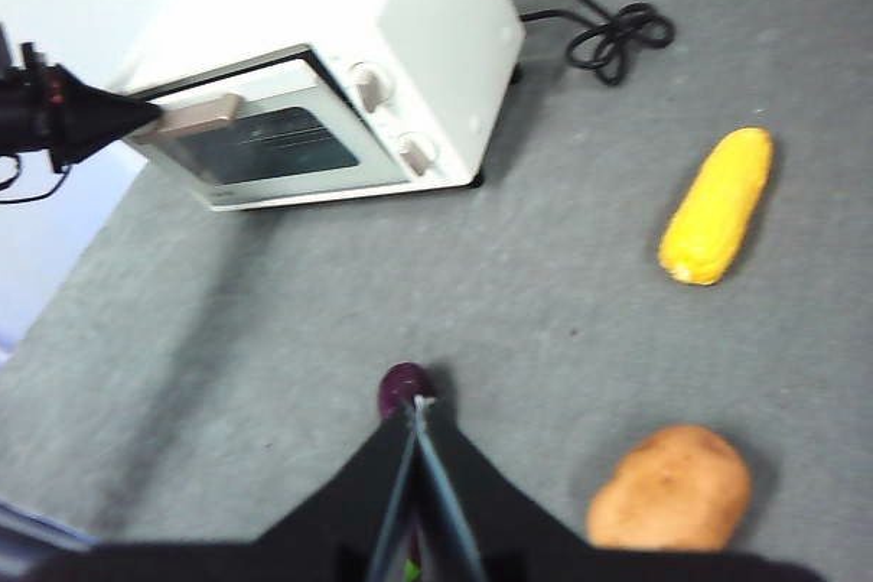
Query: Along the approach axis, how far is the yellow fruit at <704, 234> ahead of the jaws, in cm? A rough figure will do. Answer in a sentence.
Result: Counting only the direction the gripper points, the yellow fruit at <704, 234> is ahead of the jaw tips by 29 cm.
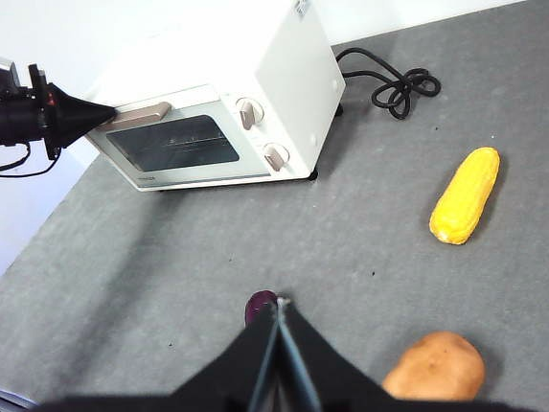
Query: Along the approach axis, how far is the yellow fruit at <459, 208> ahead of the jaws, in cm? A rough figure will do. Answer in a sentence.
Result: Counting only the direction the gripper points, the yellow fruit at <459, 208> is ahead of the jaw tips by 31 cm.
